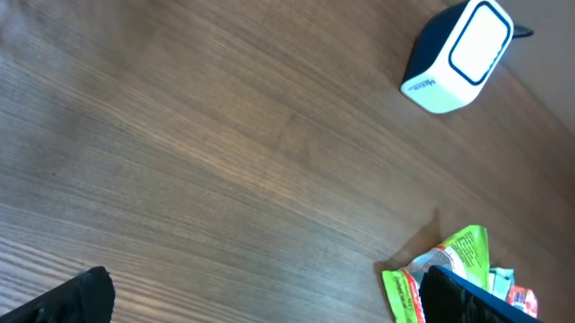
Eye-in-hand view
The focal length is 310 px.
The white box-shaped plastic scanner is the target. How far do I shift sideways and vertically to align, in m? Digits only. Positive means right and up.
+0.234, +0.052
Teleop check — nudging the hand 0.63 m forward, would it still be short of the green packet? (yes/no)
No
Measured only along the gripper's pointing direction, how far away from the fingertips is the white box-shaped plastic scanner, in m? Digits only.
0.333
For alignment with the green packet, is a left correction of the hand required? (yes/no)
No
